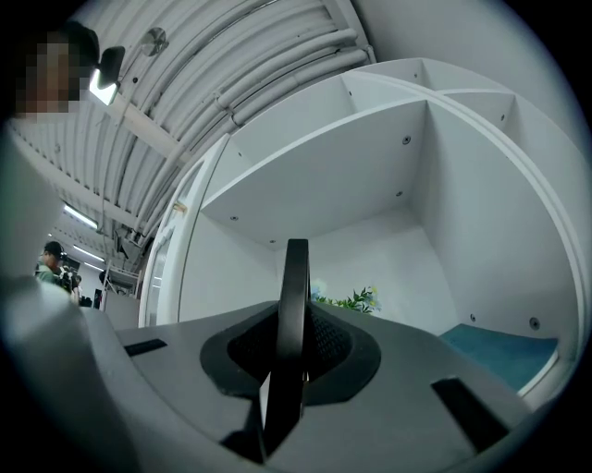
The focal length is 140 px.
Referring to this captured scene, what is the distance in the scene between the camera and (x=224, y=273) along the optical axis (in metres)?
0.227

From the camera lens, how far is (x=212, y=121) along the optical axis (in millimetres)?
761

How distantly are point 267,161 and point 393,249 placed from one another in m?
0.293

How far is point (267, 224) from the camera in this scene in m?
0.288

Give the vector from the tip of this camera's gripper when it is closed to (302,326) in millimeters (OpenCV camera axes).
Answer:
(12, 12, -19)

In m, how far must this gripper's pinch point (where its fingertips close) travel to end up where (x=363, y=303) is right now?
0.165

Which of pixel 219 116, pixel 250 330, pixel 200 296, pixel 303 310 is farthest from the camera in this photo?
pixel 219 116

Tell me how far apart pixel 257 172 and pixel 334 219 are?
0.631 ft

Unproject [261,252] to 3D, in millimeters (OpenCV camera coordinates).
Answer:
(-87, 46, 347)

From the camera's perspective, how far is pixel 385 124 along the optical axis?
0.433 ft

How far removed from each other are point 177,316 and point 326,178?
0.289 metres

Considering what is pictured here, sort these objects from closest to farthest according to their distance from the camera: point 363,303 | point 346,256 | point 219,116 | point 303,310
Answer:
point 303,310 < point 363,303 < point 346,256 < point 219,116

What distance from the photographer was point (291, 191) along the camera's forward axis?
221 millimetres

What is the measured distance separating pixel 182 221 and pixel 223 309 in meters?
0.165

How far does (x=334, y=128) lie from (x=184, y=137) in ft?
4.175

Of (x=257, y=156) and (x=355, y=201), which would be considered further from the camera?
(x=257, y=156)

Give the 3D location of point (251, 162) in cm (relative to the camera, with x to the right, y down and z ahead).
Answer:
(-16.0, -26.1, 45.7)

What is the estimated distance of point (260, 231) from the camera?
30.8 centimetres

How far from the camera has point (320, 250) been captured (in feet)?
1.132

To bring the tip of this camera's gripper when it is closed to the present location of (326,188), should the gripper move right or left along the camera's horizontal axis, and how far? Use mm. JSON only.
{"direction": "right", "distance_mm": 57}

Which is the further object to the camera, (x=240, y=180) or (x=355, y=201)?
(x=355, y=201)

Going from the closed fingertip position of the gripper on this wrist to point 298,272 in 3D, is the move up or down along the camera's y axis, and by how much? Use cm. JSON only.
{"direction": "up", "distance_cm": 2.5}

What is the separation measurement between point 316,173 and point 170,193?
1.719 m

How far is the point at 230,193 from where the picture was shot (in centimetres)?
20.5

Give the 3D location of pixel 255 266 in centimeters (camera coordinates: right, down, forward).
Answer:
(-9.2, 7.4, 31.0)

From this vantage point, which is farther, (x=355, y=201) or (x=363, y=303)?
(x=355, y=201)

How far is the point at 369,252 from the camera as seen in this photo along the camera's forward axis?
0.939ft
